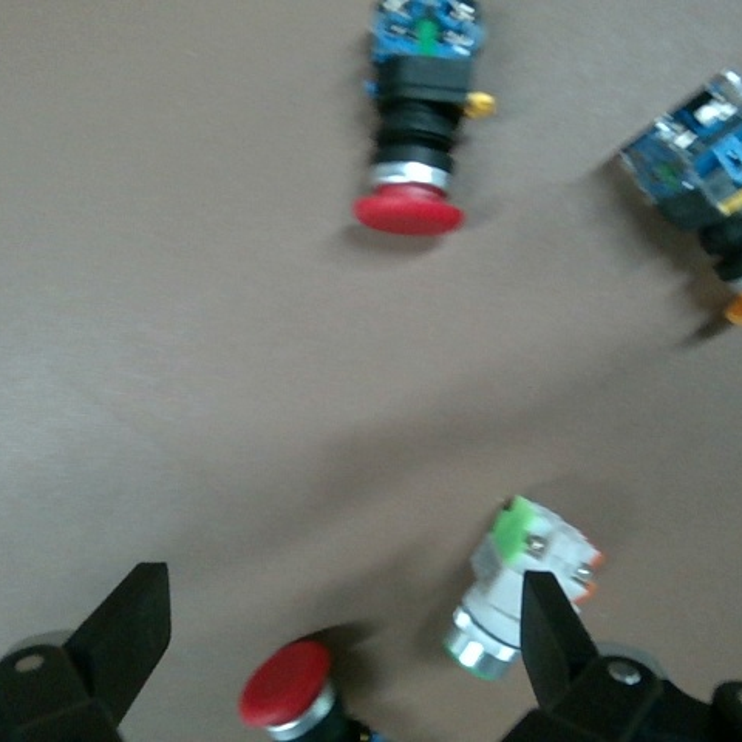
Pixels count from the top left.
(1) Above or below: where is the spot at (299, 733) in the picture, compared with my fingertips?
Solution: below
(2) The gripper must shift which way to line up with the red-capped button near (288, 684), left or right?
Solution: left
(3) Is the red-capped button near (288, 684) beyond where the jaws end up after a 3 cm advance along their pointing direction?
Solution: yep
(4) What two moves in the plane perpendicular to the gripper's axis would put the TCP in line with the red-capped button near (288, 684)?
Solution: left: 2.6 cm; down: 5.8 cm
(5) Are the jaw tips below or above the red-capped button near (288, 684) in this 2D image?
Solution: above
